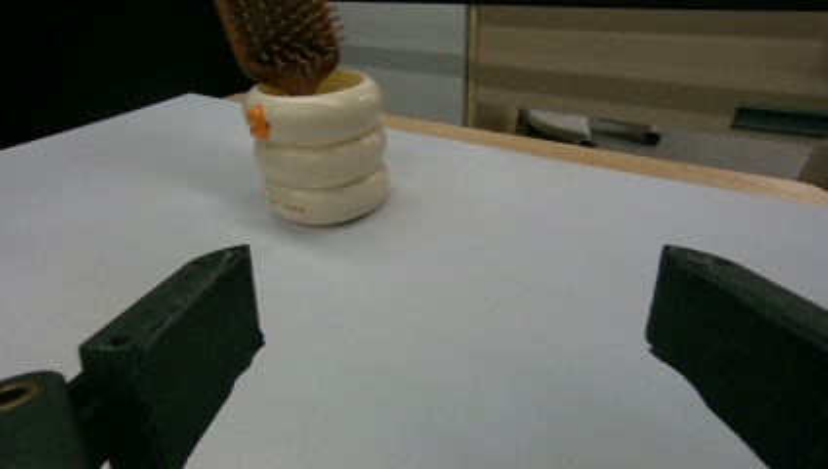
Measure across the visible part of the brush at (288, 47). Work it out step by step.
True span ≈ 7.6 cm
Edges: (231, 47), (338, 47)
Span in pixels = 338 - 231 = 107 px
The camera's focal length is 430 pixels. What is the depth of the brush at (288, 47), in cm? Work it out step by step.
Depth = focal length × true span / span in pixels = 430 × 7.6 / 107 = 30.5 cm
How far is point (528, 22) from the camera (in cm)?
132.3
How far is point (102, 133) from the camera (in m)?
0.53
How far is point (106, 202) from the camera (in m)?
0.38
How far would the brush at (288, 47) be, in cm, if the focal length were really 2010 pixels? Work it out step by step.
Depth = focal length × true span / span in pixels = 2010 × 7.6 / 107 = 142.8 cm
